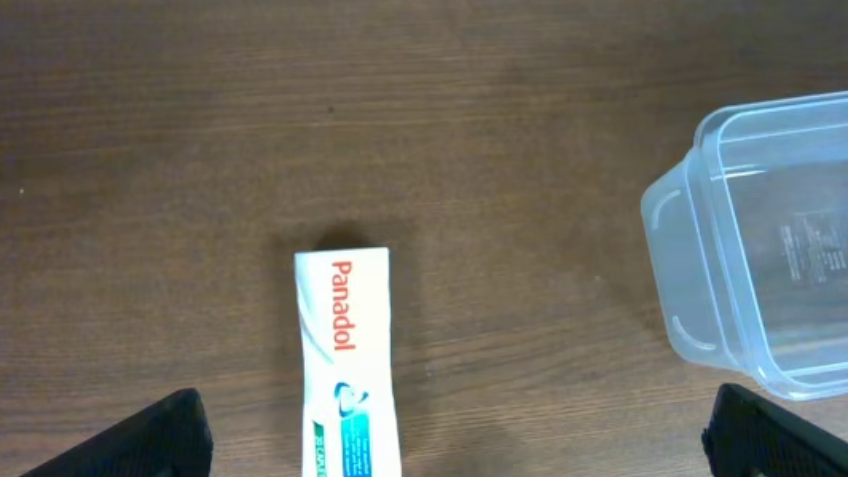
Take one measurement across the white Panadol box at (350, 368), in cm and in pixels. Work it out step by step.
Real span ≈ 4.5 cm
Edges: (304, 370), (391, 367)
Apparent span = √((391 − 304)² + (370 − 367)²) = 87 px
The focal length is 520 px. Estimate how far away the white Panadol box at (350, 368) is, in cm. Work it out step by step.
Distance from the camera = focal length × real span ÷ apparent span = 520 × 4.5 ÷ 87 = 26.9 cm
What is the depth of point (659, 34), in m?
0.360
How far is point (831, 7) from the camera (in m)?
0.376
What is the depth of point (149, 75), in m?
0.325
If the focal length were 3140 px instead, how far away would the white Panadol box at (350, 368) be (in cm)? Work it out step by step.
Distance from the camera = focal length × real span ÷ apparent span = 3140 × 4.5 ÷ 87 = 162.4 cm
